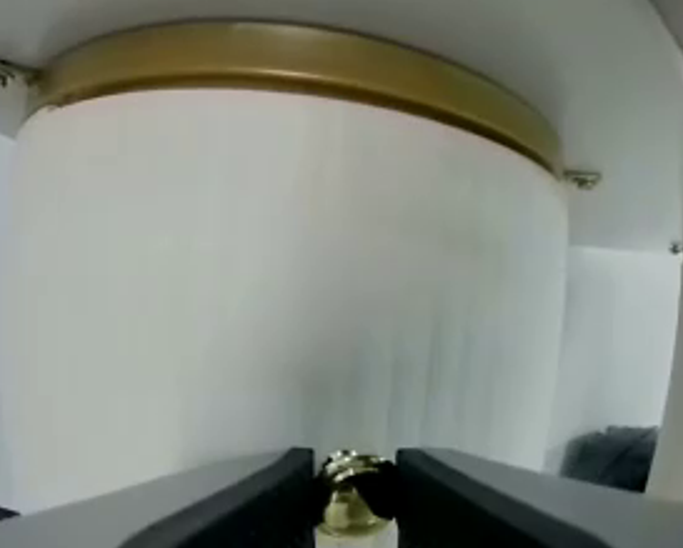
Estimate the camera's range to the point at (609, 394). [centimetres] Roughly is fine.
77 centimetres
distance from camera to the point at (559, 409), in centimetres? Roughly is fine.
73 centimetres
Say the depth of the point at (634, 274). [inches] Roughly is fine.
30 inches
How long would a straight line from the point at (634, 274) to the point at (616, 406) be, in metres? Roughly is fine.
0.33 metres
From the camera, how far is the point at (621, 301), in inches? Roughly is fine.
30 inches
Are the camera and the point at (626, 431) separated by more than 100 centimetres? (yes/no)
no
